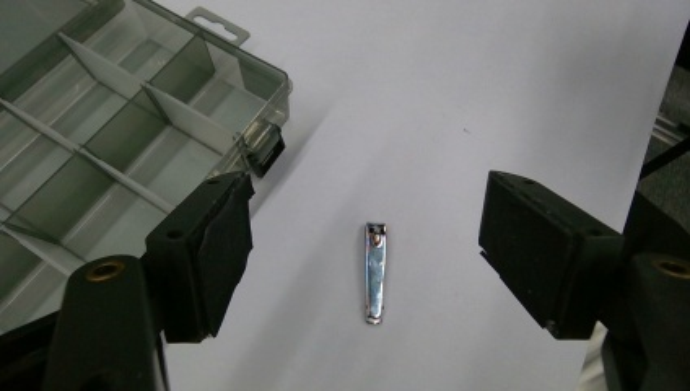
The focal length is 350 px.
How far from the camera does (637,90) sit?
10.99 inches

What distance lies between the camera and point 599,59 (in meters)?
0.29

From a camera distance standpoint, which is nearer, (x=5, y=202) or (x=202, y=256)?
(x=202, y=256)

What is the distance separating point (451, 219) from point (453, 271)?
33 millimetres

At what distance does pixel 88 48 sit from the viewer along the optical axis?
0.717 feet

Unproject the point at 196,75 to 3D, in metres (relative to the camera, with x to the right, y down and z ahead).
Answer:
(-0.096, -0.077, 0.226)

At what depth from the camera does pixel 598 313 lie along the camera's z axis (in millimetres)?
69

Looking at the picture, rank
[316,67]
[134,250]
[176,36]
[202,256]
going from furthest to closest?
[316,67] → [176,36] → [134,250] → [202,256]

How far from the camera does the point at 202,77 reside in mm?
233

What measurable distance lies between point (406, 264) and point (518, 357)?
0.08 metres

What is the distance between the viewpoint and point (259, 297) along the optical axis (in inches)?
7.77

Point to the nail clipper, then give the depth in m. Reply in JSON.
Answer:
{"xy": [375, 272], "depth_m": 0.203}

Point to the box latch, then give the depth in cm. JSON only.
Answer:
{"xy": [266, 150], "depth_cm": 20.5}

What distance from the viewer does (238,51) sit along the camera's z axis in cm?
20.8

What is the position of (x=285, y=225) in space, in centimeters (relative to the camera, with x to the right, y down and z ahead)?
(-3.6, 1.8, 21.4)

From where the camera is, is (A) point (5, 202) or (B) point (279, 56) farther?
(B) point (279, 56)

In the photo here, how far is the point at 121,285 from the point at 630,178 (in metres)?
0.31

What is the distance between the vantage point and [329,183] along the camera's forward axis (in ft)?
0.74

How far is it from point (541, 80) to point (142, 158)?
293 millimetres
